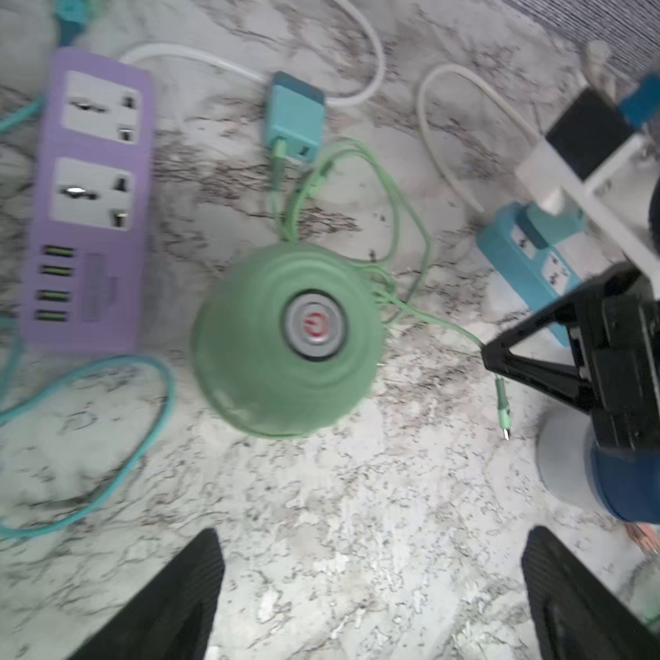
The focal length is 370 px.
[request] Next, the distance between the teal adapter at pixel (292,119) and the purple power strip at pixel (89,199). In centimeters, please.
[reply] 13.9 centimeters
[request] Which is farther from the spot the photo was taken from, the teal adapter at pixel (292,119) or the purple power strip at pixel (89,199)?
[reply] The teal adapter
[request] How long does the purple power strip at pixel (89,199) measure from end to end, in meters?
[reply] 0.153 meters
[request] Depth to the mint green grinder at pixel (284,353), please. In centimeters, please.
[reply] 14.2 centimeters
